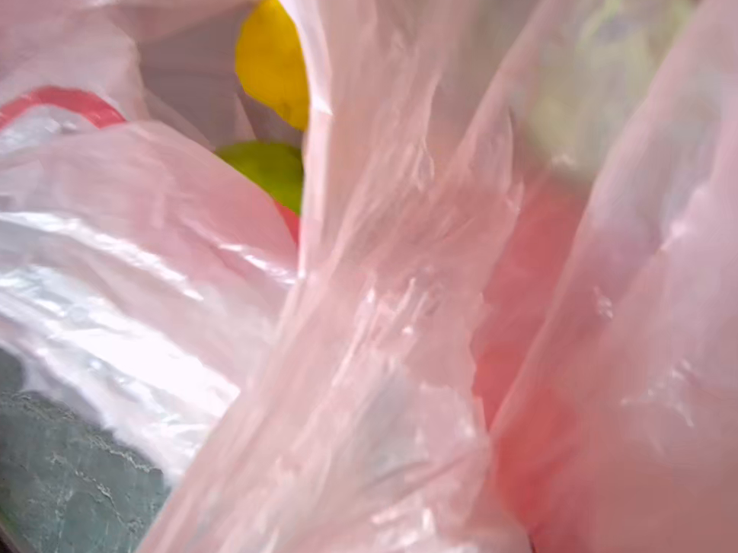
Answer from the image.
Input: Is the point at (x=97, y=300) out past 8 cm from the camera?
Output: yes
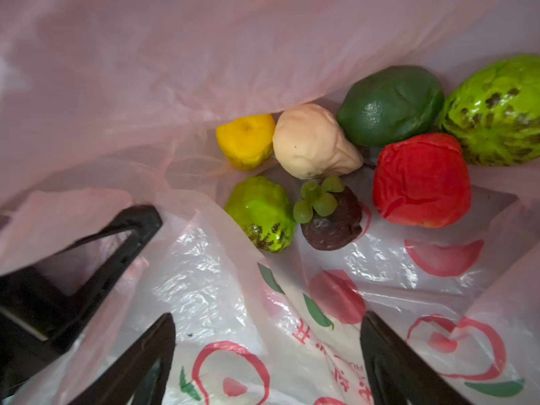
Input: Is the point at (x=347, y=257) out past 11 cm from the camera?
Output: yes
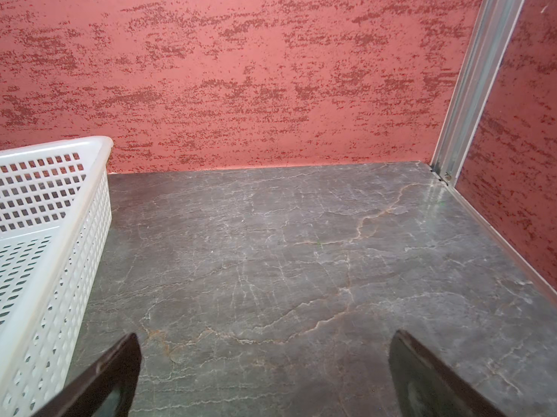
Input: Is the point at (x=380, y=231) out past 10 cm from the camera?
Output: yes
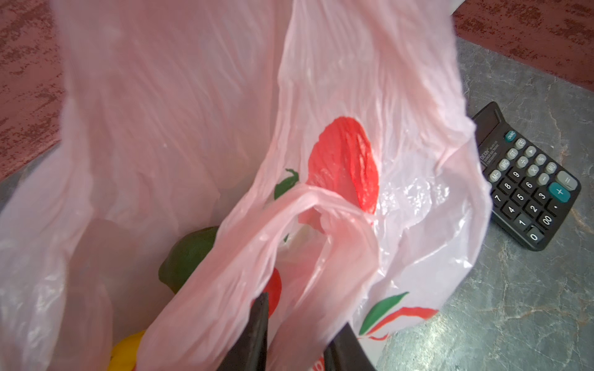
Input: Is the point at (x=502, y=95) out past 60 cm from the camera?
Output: no
